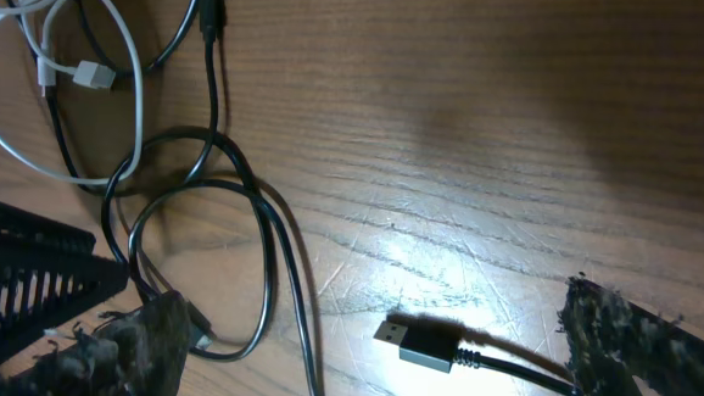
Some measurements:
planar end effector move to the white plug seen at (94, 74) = 15.1 centimetres left / 3.8 centimetres up
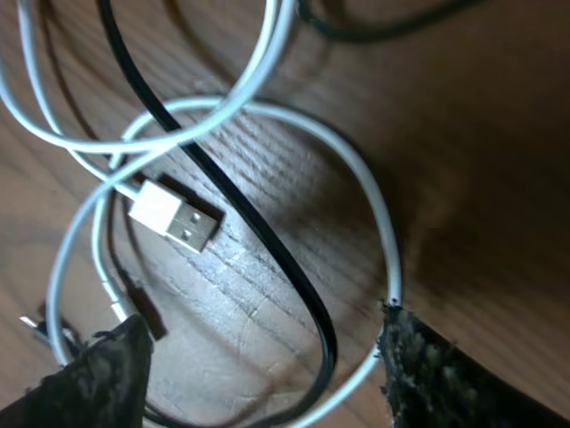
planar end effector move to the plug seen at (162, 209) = 2.9 centimetres left / 2.2 centimetres up
